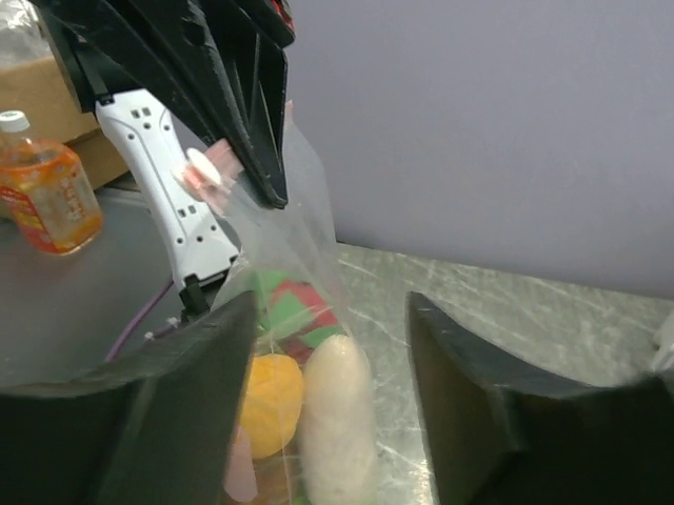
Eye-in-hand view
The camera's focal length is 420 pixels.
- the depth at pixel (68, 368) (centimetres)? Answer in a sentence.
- It's about 48.5 cm away.
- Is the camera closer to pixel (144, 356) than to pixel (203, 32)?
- yes
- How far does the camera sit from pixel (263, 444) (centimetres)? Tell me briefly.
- Looks like 22.8 cm.
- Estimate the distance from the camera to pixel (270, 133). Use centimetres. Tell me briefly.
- 19.9 cm, roughly.
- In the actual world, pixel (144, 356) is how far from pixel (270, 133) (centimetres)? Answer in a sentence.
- I'd say 13.7 cm.
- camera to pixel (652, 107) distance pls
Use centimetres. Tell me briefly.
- Around 50.7 cm.
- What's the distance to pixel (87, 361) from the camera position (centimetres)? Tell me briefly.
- Looks like 49.4 cm.
